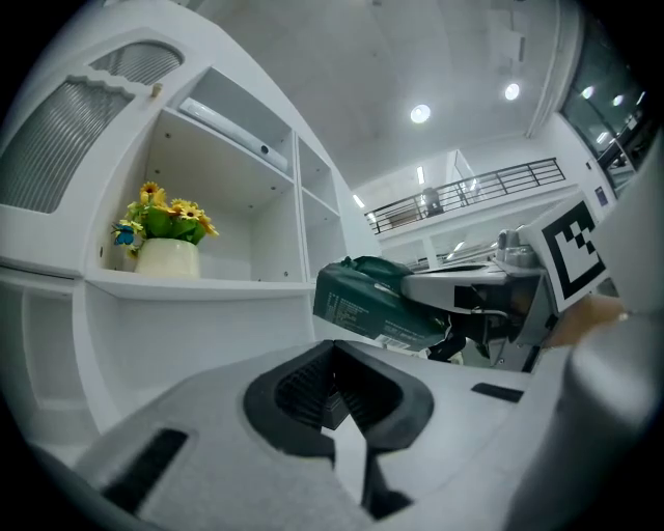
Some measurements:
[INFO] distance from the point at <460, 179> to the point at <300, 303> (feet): 19.6
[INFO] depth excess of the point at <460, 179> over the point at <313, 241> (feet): 10.0
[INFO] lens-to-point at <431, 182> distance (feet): 13.6
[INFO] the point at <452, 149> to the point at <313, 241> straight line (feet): 19.2
